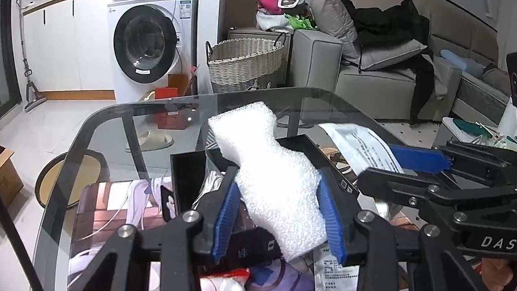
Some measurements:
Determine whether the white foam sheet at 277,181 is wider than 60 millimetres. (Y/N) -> N
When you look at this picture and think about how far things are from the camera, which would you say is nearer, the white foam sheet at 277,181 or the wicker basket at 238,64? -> The white foam sheet
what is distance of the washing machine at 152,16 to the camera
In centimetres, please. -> 105.2 centimetres
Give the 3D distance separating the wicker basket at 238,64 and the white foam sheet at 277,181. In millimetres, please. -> 1058 millimetres
